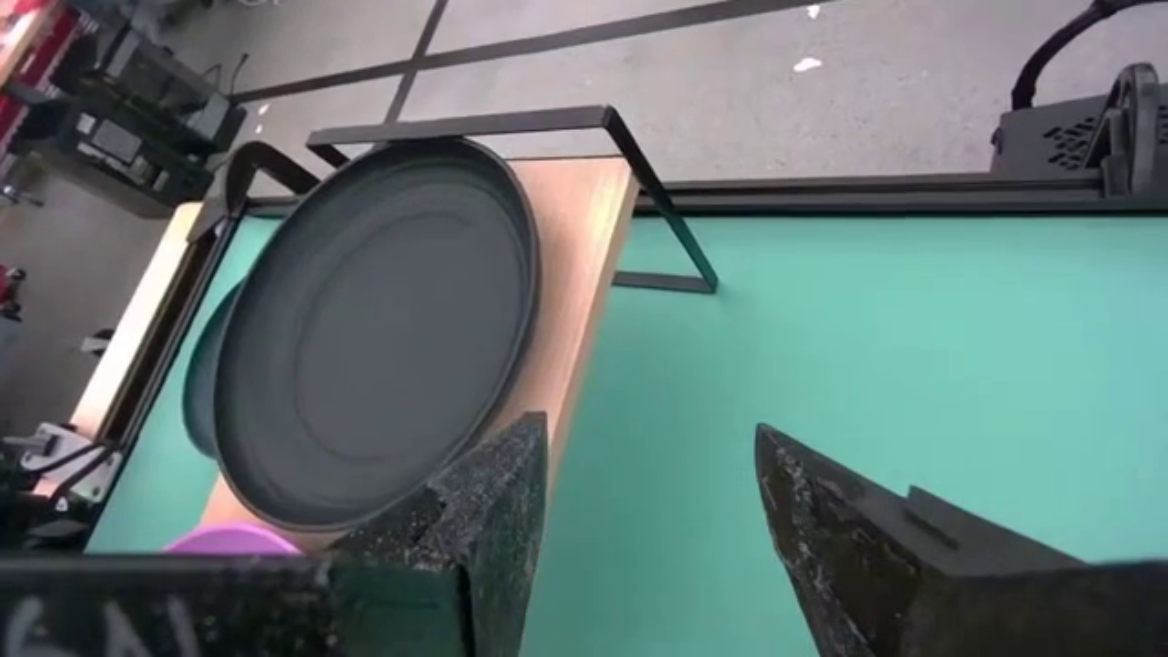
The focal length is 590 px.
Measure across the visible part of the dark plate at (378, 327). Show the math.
True span: about 18.8 cm
Edge pixels: (255, 511), (497, 159)
Span in the image = sqrt((497 - 255)^2 + (511 - 159)^2) = 427 px
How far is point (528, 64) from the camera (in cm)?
178.2
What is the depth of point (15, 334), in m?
1.95
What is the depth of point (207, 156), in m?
2.43
